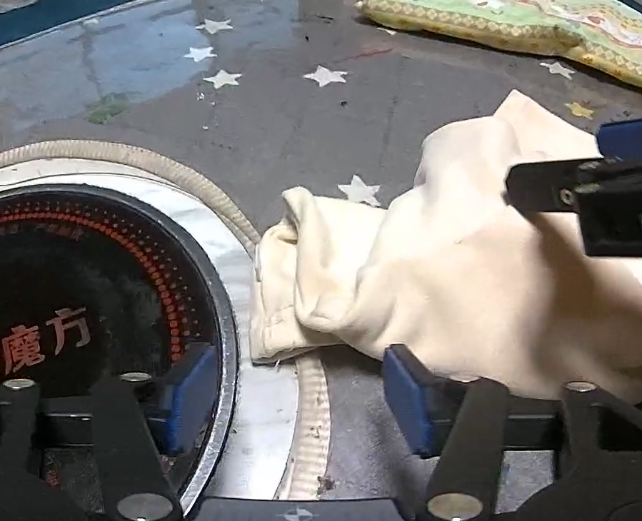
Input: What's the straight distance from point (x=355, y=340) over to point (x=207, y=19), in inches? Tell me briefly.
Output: Looks like 13.6 in.
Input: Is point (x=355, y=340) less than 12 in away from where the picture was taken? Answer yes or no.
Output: Yes.
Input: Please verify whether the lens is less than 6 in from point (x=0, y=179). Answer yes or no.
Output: No.
